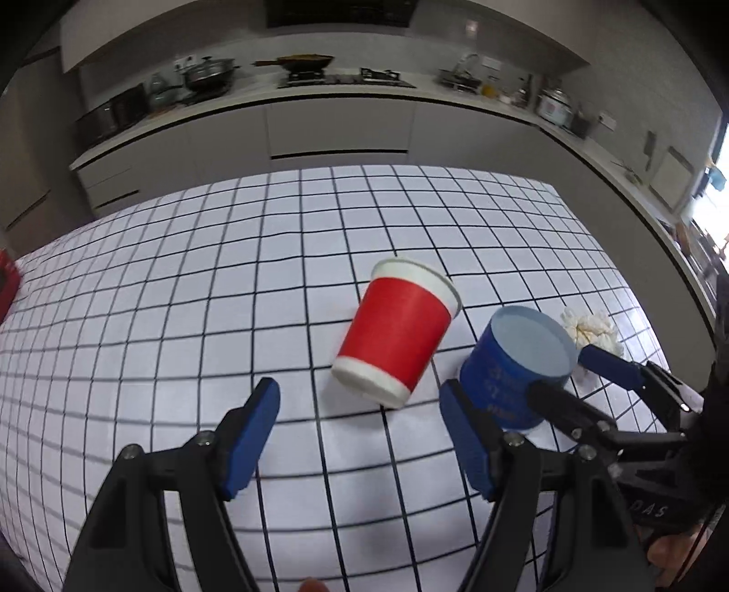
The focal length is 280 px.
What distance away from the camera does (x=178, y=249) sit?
0.270 metres

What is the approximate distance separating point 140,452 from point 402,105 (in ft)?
5.225

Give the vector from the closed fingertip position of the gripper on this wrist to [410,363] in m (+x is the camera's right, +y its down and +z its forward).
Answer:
(0.031, -0.005, 0.022)

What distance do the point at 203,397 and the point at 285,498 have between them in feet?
0.316

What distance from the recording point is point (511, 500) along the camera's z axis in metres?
0.049

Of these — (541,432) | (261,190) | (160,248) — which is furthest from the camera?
(261,190)

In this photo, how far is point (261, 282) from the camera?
0.805 feet

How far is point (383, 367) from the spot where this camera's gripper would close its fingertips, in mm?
22

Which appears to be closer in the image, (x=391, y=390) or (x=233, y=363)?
(x=391, y=390)

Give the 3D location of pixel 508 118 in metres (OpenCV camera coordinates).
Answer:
(0.938, -1.180, 1.215)

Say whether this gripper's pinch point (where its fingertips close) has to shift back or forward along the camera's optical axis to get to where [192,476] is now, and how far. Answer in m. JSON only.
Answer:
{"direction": "back", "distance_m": 0.075}

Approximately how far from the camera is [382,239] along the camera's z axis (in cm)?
28.5

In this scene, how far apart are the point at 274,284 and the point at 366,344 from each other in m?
0.129

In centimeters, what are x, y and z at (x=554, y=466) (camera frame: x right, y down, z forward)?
(6.3, 5.0, 6.1)

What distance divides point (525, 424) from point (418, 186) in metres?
0.327

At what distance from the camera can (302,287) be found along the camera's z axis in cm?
24.4

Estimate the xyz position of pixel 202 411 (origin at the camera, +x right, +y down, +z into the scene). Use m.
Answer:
(-0.115, 0.076, 0.174)

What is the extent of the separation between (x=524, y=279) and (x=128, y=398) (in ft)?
1.339

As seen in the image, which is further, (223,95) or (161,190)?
(161,190)

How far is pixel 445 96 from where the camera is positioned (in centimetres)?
112.1

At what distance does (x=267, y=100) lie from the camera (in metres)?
1.035

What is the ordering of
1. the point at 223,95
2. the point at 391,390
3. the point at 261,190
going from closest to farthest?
the point at 391,390 < the point at 261,190 < the point at 223,95

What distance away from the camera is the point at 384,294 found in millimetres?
162

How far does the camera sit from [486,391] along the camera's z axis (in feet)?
0.492

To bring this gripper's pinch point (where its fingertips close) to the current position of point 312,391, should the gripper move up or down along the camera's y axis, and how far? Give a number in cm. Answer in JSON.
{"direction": "down", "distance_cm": 2.4}

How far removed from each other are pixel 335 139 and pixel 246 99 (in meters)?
0.531

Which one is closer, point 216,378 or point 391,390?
point 391,390
